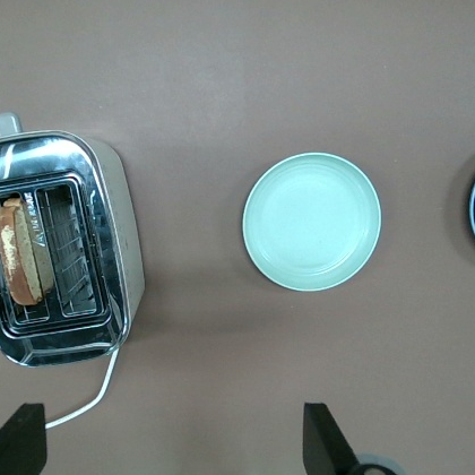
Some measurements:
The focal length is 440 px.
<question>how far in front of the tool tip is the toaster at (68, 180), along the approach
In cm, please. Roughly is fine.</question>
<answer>29 centimetres</answer>
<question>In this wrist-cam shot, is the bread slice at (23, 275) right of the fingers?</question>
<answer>Nope</answer>
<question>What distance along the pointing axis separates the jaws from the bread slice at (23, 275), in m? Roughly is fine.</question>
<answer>0.25 metres</answer>
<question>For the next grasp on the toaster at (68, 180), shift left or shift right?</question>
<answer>Left</answer>
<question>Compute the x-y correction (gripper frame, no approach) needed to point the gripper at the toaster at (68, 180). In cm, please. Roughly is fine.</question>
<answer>13 centimetres to the left, 10 centimetres up</answer>
